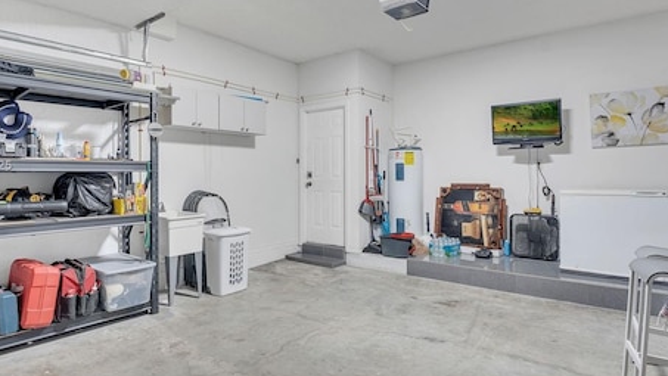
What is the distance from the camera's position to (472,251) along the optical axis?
5.53 m

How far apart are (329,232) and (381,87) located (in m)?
2.26

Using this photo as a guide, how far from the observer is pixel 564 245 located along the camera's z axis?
449 cm

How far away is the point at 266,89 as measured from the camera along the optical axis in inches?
218

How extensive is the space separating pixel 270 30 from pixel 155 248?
2.77 m

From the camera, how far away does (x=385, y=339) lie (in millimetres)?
3137

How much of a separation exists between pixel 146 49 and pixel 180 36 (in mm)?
565

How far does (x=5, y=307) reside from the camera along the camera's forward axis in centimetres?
259

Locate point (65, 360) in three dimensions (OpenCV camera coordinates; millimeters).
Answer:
(-1769, 1131, 2569)

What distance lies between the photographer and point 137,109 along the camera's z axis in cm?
386

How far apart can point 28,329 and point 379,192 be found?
4.36m

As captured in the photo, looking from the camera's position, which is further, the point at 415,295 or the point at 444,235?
the point at 444,235

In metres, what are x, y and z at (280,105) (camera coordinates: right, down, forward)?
(-0.79, -1.21, 5.79)

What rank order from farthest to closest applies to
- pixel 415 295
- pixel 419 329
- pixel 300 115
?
pixel 300 115 > pixel 415 295 > pixel 419 329

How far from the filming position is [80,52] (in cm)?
337

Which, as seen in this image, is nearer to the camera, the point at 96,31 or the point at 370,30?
the point at 96,31

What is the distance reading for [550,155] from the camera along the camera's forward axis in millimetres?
5242

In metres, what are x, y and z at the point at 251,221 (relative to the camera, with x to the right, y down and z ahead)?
(-1.12, 0.44, 5.34)

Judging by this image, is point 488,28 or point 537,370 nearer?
point 537,370

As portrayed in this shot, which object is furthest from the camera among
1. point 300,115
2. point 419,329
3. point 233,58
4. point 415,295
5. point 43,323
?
point 300,115

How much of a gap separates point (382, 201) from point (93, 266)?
3.77 m

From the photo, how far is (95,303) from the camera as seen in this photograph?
3.05 m

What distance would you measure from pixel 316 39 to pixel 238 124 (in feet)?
4.83
